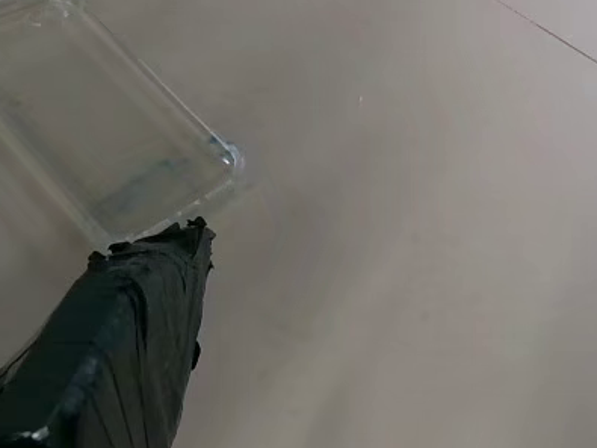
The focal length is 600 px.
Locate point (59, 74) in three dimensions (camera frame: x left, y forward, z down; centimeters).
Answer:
(9.3, 23.9, -5.9)

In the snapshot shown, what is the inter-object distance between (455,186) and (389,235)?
0.040 m

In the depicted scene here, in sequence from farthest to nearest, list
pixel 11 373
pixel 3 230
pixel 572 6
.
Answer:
pixel 572 6
pixel 3 230
pixel 11 373

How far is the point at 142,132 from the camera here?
0.231 metres

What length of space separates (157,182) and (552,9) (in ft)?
0.801

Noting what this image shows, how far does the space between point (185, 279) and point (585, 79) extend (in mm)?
276

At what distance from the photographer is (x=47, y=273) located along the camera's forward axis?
0.645ft

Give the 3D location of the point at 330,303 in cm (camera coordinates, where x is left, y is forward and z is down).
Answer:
(-1.1, 20.4, 2.7)

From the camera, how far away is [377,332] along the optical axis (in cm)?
20.1

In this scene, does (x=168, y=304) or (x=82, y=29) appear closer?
(x=168, y=304)

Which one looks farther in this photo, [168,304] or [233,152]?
[233,152]

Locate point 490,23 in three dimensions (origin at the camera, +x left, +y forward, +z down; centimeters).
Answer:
(-10.2, 30.5, -10.6)

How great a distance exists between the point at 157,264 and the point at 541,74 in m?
0.265

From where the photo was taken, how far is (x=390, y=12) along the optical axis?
29.4 centimetres

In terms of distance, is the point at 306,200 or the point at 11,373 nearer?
the point at 11,373

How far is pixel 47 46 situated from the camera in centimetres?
24.6

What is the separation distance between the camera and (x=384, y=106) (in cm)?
25.8

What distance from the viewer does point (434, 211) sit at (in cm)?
23.2

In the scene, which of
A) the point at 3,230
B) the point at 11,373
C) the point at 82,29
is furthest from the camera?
the point at 82,29

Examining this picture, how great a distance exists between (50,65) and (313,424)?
171mm

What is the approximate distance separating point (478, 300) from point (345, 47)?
133 mm

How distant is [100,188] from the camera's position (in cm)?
21.6

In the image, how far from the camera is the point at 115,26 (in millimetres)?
257
